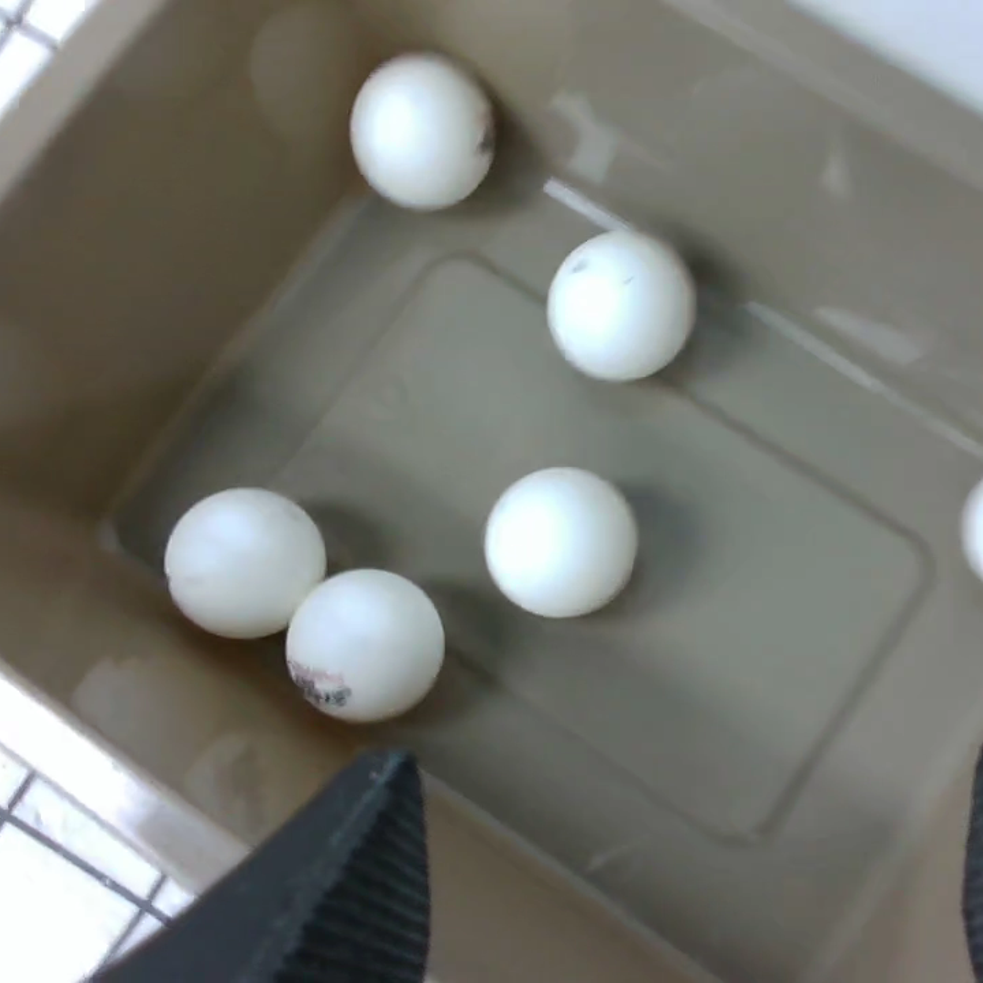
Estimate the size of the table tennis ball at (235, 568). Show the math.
Physical size ≈ 3.5 cm
Endpoints: (195, 623), (287, 499)
Size in pixels = √((287 - 195)² + (623 - 499)²) = 154 px
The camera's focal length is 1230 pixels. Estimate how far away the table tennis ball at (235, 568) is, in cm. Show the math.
Distance from the camera = focal length × physical size / size in pixels = 1230 × 3.5 / 154 = 28.0 cm
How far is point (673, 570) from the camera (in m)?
0.314
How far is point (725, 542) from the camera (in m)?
0.314
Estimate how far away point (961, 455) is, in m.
0.313
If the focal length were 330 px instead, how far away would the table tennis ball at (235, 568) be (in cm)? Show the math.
Distance from the camera = focal length × physical size / size in pixels = 330 × 3.5 / 154 = 7.5 cm
